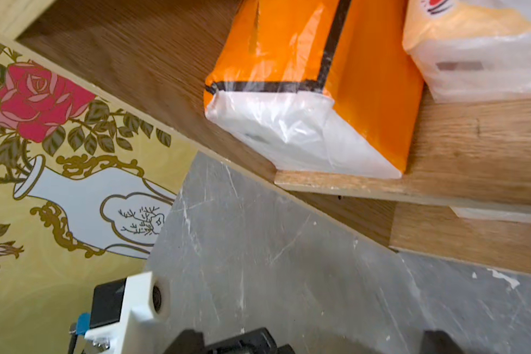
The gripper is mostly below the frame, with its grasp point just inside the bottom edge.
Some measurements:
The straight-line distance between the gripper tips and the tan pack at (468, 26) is 11 cm.
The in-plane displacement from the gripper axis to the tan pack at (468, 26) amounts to 6 cm right and 6 cm up.
